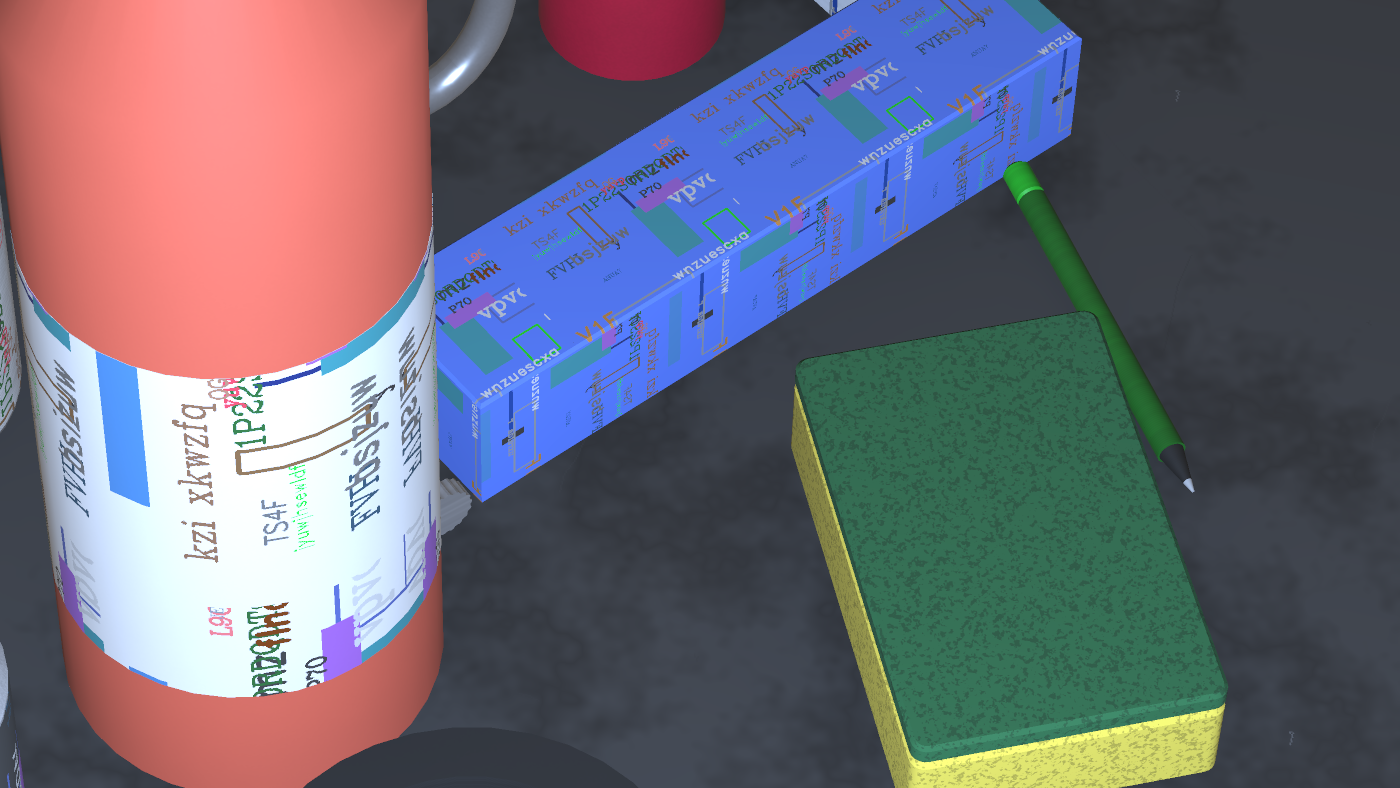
Input: What depth does the camera see the sponge located at (1006,561) at?
(1) 0.61 m (2) 1.24 m (3) 0.30 m
Output: 2
Input: What depth does the camera see the spot at pixel (1,175) at?
(1) 1.35 m (2) 0.65 m
Output: 1
Input: What depth does the camera see the pen located at (1096,304) at?
(1) 1.32 m (2) 2.38 m
Output: 1
Input: What depth does the camera see the box located at (732,217) at?
(1) 1.29 m (2) 2.58 m (3) 5.16 m (4) 0.65 m
Output: 1
Input: What depth does the camera see the spot at pixel (885,79) at?
(1) 1.32 m (2) 0.64 m
Output: 1
Input: What depth does the camera see the spot at pixel (129,665) at?
(1) 1.95 m (2) 1.21 m
Output: 2
